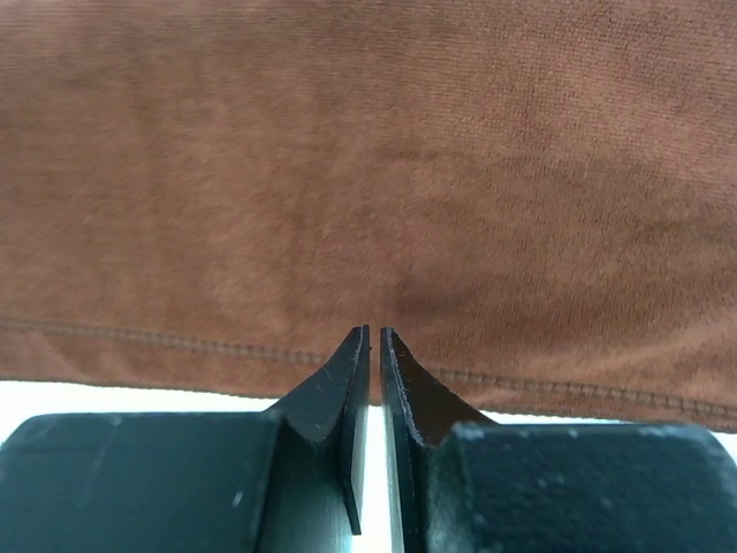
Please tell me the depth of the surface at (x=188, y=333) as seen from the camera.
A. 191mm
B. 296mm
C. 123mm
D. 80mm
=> A. 191mm
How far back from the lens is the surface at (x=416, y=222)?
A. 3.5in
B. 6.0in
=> B. 6.0in
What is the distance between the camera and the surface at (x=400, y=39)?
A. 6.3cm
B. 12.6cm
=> B. 12.6cm
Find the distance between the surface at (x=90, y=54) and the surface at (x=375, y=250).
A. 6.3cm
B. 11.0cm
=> B. 11.0cm
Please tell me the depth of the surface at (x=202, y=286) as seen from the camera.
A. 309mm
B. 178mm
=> B. 178mm
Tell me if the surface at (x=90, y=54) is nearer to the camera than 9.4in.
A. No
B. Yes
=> B. Yes
